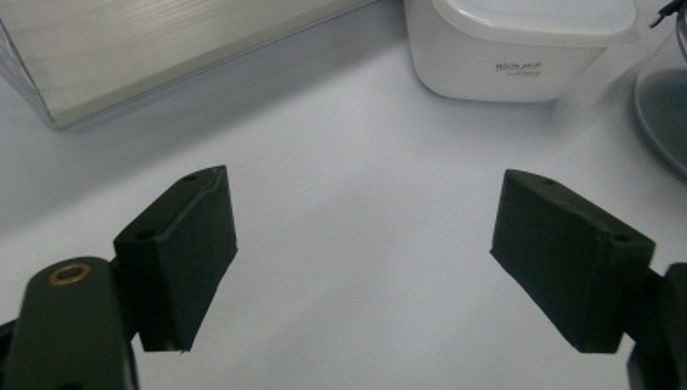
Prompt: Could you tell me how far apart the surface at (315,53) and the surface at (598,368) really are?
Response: 23.9 cm

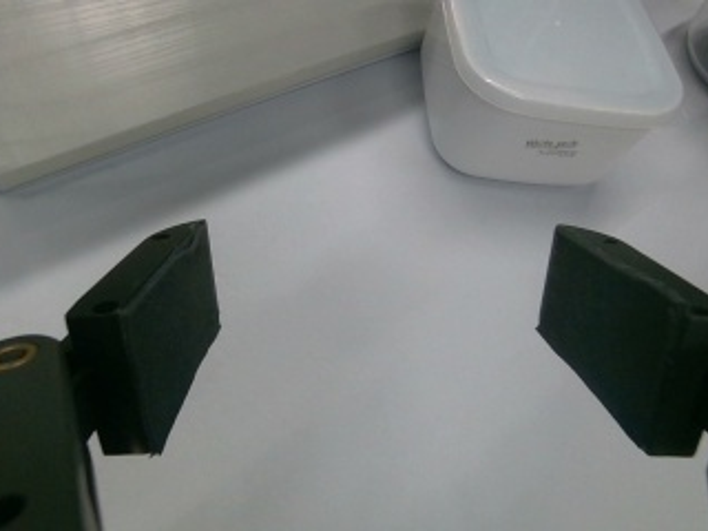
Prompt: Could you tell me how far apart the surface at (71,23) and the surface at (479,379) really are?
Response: 27.3 cm

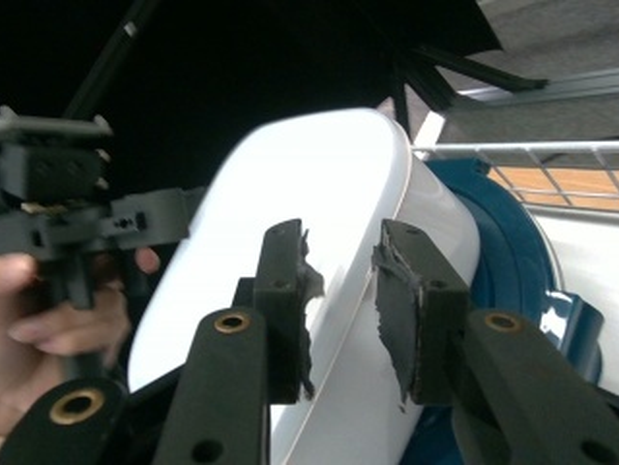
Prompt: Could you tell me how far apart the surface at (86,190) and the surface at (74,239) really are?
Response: 6.7 cm

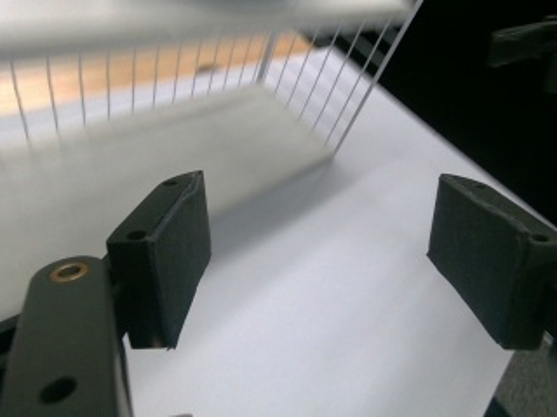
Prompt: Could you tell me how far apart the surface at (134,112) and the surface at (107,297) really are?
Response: 38.0 cm

